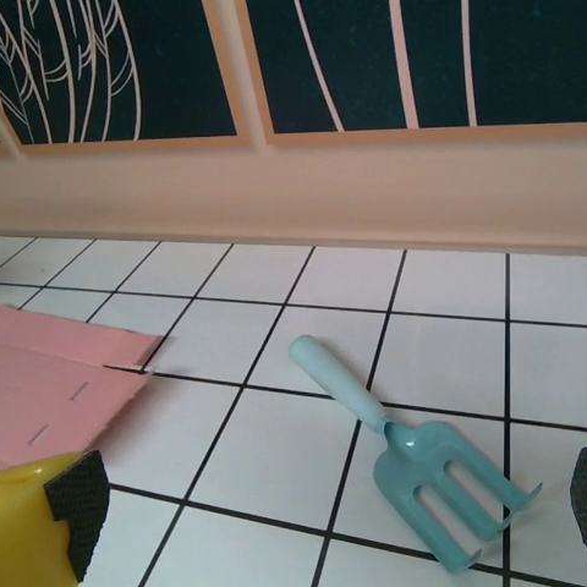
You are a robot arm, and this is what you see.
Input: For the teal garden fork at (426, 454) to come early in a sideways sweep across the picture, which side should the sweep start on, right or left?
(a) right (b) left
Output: a
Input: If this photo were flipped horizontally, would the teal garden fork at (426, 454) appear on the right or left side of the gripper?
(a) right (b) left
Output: b
